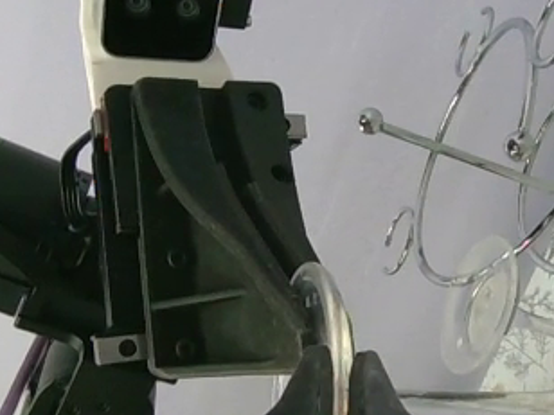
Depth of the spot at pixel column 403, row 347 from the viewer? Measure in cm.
78.8cm.
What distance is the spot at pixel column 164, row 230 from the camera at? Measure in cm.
23.6cm.
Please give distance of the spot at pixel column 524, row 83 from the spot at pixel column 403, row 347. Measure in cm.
31.7cm.
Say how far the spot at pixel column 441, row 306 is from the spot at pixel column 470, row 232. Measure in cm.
9.1cm.
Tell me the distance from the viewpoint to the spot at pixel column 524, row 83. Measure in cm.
72.5cm.
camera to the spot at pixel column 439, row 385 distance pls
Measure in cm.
80.5cm.
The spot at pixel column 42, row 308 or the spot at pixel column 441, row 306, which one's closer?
The spot at pixel column 42, row 308.
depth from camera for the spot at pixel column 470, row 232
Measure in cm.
75.9cm.
